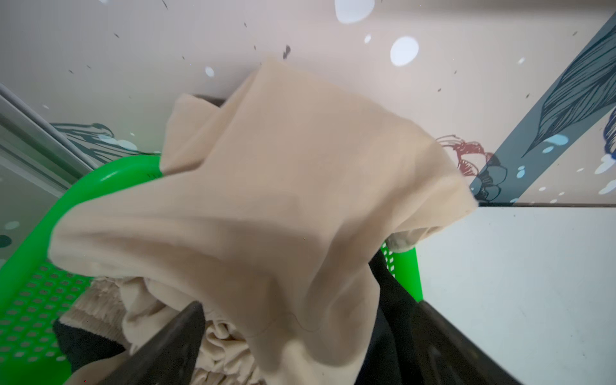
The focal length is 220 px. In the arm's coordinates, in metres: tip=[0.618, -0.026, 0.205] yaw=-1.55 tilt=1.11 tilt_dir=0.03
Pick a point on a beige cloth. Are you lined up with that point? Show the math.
Beige cloth: at (373, 174)
Going straight down, the gripper lands at: (309, 343)
Error right in the image ≈ 0.041 m
Error up in the image ≈ 0.067 m
Image right, in the arm's axes = (cos(yaw), sin(yaw)) = (cos(-1.55), sin(-1.55)) = (0.021, -1.000)
Image up, in the arm's axes = (-sin(yaw), cos(yaw)) = (1.000, 0.021)
Move = error right * image right + error up * image up = 0.041 * (0.021, -1.000) + 0.067 * (1.000, 0.021) = (0.068, -0.040) m
Target = tip + move = (0.618, -0.026) + (0.068, -0.040) = (0.686, -0.066) m
Length of the move = sqrt(0.068^2 + (-0.040)^2) = 0.079 m
Lined up (within 0.02 m)? 0.079 >= 0.02, so no
